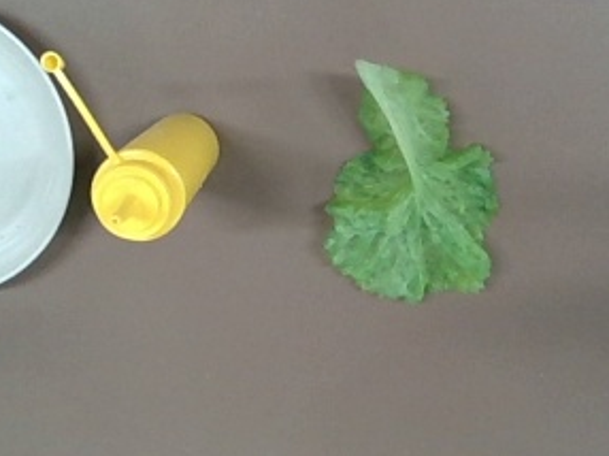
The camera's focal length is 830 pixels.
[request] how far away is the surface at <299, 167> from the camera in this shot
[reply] 21.6 in
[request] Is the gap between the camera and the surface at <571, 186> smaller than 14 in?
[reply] no
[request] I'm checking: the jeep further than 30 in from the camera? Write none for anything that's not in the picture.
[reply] none
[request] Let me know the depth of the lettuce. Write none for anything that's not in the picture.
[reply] 20.9 in
